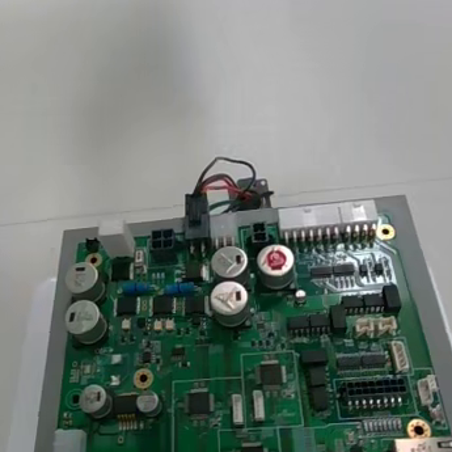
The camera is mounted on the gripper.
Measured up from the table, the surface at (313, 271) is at 0.14 meters.
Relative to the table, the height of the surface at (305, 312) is 0.14 meters.
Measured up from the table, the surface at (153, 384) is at 0.14 meters.
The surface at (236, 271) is 0.16 meters above the table.
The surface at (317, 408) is 0.14 meters above the table.
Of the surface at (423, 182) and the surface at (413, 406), the surface at (423, 182) is lower.
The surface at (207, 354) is 0.14 meters above the table.
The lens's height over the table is 0.37 meters.
